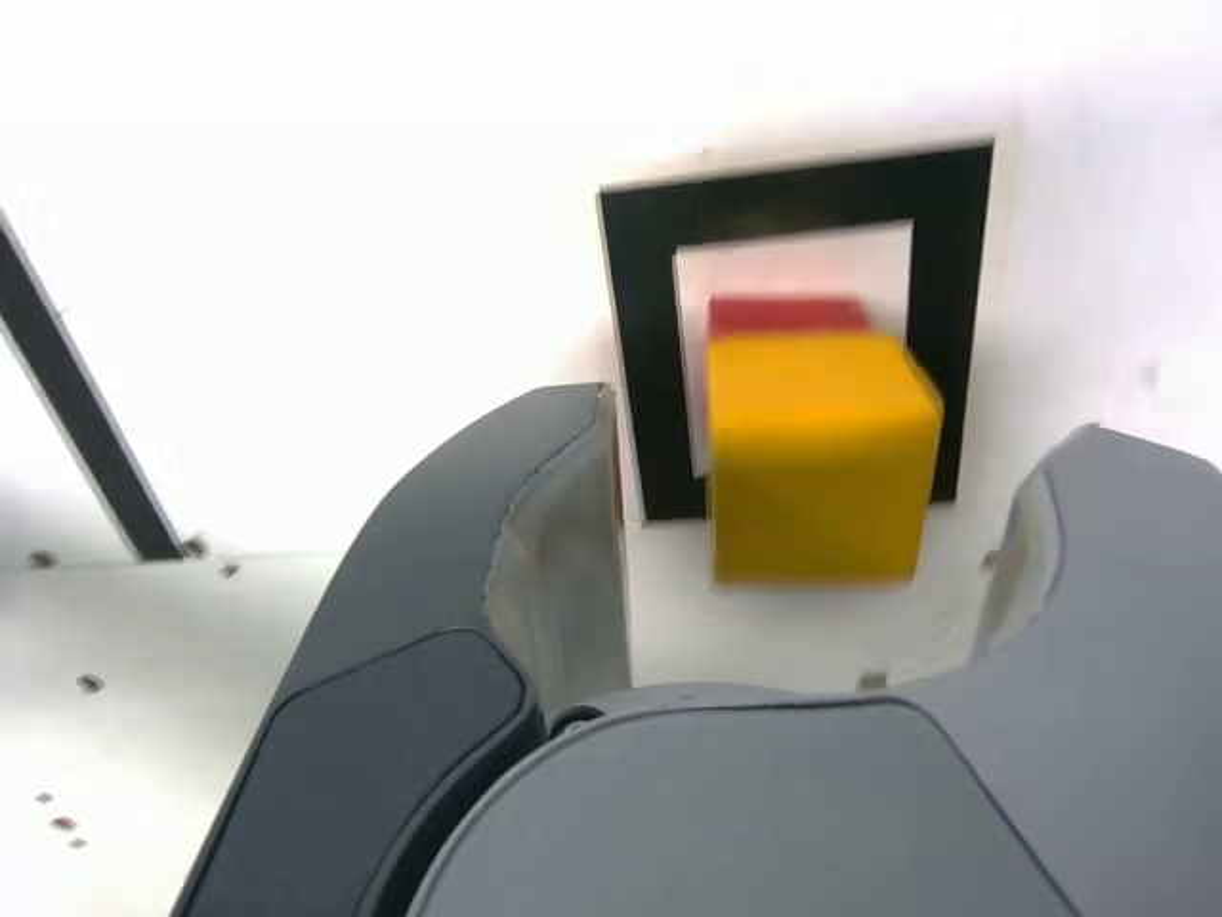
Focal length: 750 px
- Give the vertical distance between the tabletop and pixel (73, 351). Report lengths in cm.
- 0.0 cm
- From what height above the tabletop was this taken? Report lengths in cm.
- 20.2 cm
